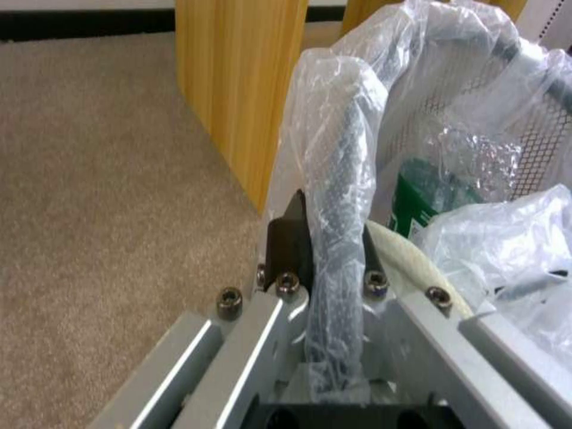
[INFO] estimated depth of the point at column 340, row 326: 4 inches.
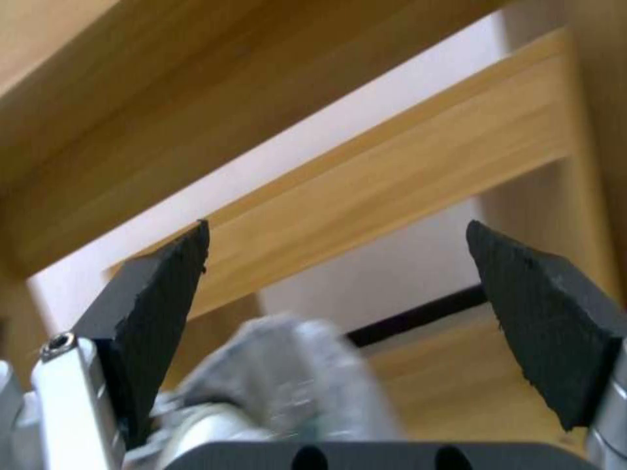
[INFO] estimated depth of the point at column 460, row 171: 14 inches.
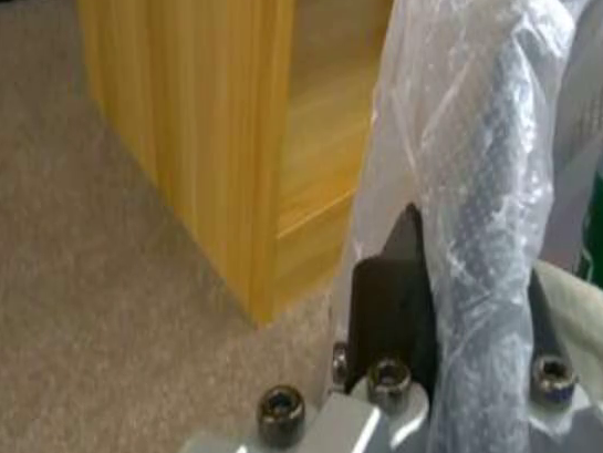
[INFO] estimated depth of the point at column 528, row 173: 4 inches.
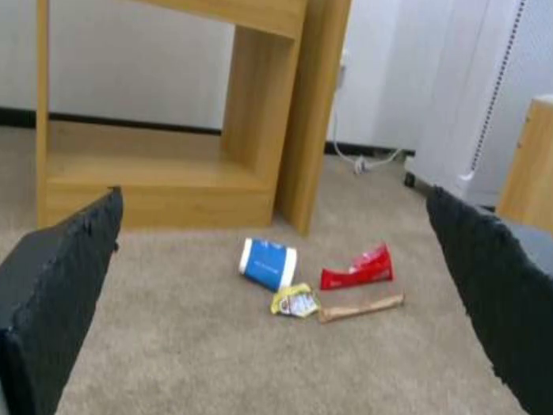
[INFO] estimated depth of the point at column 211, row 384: 26 inches.
